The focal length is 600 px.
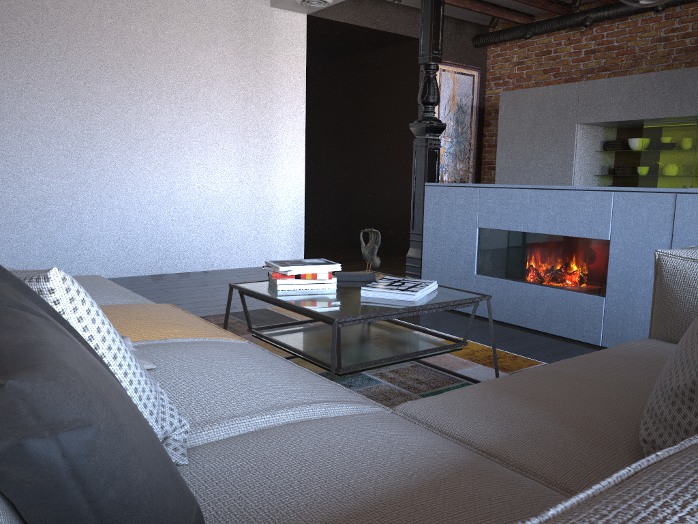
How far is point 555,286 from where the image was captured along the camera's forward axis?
338 cm

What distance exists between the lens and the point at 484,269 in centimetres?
378

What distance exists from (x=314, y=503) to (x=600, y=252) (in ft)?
8.98

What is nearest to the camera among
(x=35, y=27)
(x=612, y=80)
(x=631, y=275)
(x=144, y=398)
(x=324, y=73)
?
(x=144, y=398)

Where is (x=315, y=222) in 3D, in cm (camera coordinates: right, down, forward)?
(-48, -62, 865)

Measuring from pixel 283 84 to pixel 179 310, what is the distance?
4038mm

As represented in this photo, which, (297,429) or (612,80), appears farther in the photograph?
(612,80)

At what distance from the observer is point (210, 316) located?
145 inches

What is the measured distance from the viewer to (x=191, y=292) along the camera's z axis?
4476mm

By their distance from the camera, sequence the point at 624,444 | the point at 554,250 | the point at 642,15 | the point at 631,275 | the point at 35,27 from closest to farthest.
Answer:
the point at 624,444
the point at 631,275
the point at 554,250
the point at 35,27
the point at 642,15

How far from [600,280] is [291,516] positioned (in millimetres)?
2771

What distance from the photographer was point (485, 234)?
3755mm

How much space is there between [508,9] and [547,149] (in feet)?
5.67

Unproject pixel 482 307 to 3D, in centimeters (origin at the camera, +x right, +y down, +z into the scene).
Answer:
(84, 26, 379)

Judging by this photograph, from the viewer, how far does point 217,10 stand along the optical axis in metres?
5.29

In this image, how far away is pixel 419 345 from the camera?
2424mm

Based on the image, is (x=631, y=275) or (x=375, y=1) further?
(x=375, y=1)

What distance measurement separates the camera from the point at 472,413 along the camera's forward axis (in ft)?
4.07

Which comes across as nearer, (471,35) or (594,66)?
(594,66)

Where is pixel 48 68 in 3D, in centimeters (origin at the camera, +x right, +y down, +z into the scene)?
(-227, -149, 456)

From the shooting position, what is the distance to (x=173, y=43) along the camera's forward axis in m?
5.09

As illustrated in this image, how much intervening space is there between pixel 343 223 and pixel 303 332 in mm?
5592

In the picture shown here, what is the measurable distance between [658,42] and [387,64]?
113 inches
